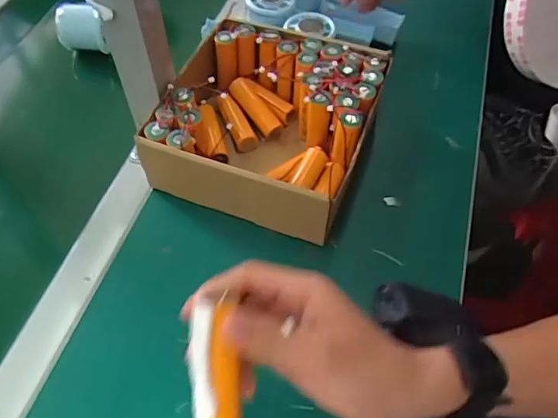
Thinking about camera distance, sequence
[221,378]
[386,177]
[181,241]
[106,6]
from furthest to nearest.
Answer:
[386,177] > [181,241] > [106,6] > [221,378]

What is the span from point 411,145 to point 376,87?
0.08 metres

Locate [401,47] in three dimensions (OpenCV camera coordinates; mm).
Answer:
(151, -202, 617)

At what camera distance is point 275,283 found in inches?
10.92

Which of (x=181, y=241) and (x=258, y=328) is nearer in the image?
(x=258, y=328)

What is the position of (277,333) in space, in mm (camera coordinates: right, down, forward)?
(-1, 66, 258)

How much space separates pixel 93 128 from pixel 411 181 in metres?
0.48

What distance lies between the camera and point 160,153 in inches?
16.33

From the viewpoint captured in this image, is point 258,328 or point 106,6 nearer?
point 258,328

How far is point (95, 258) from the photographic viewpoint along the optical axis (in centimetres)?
43.0

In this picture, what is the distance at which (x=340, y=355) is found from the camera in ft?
0.84

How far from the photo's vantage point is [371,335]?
27.2cm

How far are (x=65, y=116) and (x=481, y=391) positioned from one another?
0.63 m

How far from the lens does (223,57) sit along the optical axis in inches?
20.13

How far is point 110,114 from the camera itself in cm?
69.9

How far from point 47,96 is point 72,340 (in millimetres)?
403

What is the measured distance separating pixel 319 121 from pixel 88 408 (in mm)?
320

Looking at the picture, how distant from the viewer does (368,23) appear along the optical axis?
0.57 metres

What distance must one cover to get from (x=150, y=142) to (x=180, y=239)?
0.09 metres

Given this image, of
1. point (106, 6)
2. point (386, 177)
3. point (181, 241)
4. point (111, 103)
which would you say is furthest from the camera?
point (111, 103)

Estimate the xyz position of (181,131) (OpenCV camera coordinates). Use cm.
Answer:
(-8.6, -6.8, 41.8)

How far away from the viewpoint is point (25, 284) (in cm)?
87.3

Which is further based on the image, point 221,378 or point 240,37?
point 240,37
